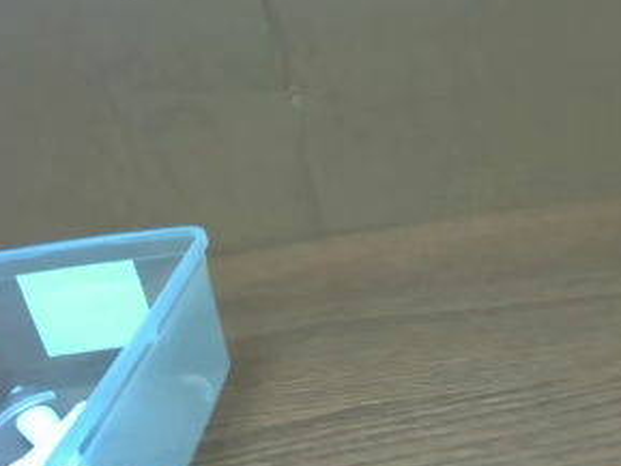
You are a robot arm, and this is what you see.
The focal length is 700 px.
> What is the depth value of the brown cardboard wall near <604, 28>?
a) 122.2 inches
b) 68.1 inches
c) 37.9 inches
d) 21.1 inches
d
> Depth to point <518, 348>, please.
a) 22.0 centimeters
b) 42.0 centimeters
b
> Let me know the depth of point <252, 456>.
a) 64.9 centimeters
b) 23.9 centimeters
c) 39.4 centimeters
c
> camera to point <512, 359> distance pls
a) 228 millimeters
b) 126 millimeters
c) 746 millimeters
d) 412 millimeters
d
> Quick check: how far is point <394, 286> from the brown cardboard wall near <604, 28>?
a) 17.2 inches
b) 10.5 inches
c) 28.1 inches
b
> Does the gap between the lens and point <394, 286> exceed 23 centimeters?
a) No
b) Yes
b
